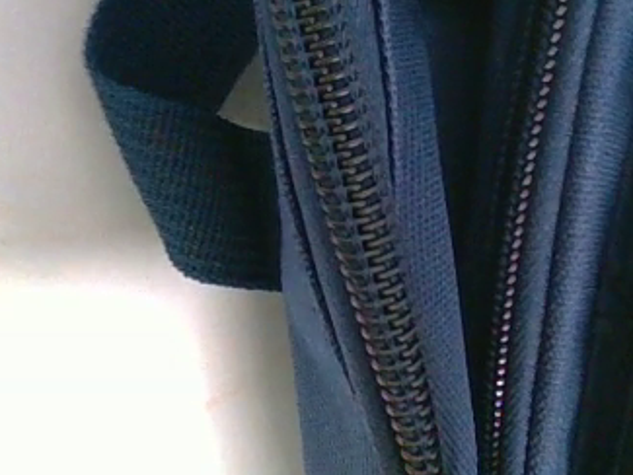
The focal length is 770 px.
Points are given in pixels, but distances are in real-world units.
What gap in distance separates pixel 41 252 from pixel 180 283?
2.4 centimetres

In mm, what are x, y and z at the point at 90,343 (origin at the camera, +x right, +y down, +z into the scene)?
(-35, 17, 125)

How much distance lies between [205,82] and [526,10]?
0.157ft

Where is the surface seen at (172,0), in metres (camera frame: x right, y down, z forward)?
(-0.020, -0.033, 0.109)

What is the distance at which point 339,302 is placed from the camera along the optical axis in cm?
7.9

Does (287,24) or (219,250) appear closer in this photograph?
(287,24)

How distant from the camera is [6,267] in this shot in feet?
0.378

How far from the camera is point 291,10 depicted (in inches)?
2.87

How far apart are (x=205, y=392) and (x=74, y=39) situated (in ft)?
0.208

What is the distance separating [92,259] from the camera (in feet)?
0.402

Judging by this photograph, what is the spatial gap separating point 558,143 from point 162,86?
2.23 inches

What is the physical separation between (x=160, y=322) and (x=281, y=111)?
0.213 ft

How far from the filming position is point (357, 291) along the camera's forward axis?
7.7cm

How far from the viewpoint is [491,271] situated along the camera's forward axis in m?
0.104

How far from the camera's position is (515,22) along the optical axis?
0.100 metres

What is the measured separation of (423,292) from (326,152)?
21 mm

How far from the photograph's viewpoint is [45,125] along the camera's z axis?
11.4cm

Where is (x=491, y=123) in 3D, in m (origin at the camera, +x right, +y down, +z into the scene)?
(0.024, -0.016, 0.104)

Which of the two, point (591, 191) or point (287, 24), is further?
point (591, 191)

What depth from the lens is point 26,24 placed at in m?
0.110

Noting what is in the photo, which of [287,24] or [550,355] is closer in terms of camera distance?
[287,24]
